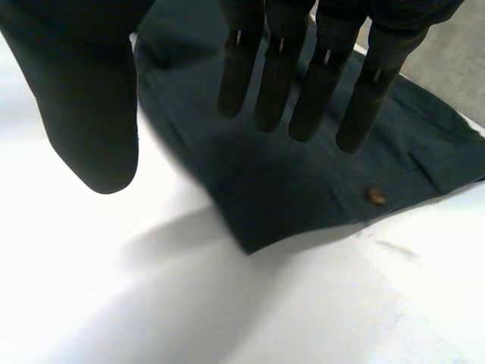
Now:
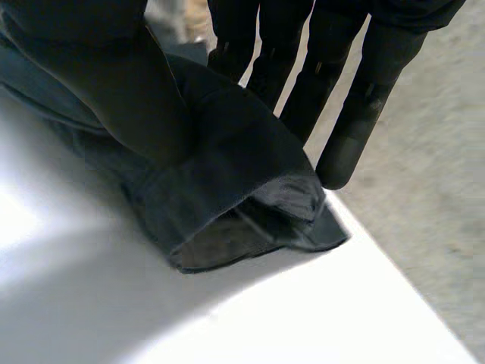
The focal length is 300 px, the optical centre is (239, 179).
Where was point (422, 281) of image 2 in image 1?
out of view
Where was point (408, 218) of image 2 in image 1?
out of view
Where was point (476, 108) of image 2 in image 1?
out of view
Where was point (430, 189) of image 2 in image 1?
out of view
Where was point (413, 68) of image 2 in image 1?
out of view
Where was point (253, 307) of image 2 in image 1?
[420, 235]
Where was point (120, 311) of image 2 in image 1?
[315, 242]
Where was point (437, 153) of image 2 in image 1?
out of view
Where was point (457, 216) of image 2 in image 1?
out of view
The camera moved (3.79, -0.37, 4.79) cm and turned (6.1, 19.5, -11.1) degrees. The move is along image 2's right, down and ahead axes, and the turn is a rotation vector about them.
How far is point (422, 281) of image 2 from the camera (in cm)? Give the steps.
Match in image 1: out of view, so can't triangulate
Depth ≈ 60.7 cm
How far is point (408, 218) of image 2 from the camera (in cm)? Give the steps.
Match in image 1: out of view, so can't triangulate
Depth ≈ 60.8 cm
